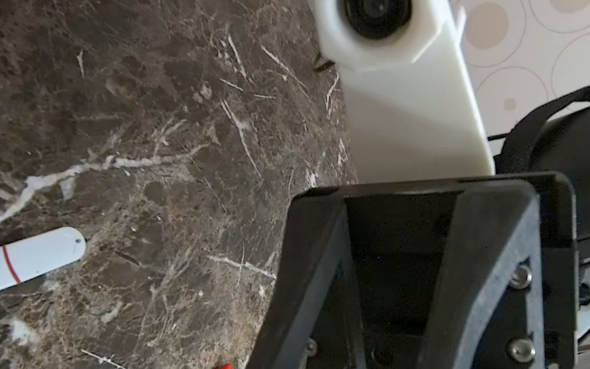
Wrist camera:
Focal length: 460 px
Query: Tell me the distance from the viewpoint to the spot at pixel [75, 357].
Result: 24.0 cm.
Query: camera to the spot at pixel [164, 344] distance pls
Result: 28.4 cm.
Query: Say which is nearer to the lens: the spot at pixel [498, 271] or the spot at pixel [182, 325].
Result: The spot at pixel [498, 271].
Query: what is distance between the spot at pixel [75, 357] and the spot at pixel [164, 344]
Result: 5.5 cm.
Query: Which has the larger depth value, the spot at pixel [184, 223] or the spot at pixel [373, 332]?
Result: The spot at pixel [184, 223].
